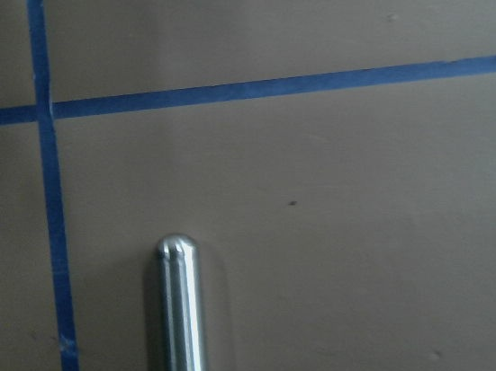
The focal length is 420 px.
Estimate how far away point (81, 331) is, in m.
0.24
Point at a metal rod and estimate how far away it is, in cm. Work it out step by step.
Pixel: (176, 249)
Endpoints: (164, 312), (201, 310)
Apparent size = √((201 − 164)² + (312 − 310)²) = 37 px
Real size ≈ 2.1 cm
Depth = focal length × real size ÷ apparent size = 420 × 2.1 ÷ 37 = 23.8 cm
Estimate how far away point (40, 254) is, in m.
0.24
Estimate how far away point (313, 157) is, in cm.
23.8
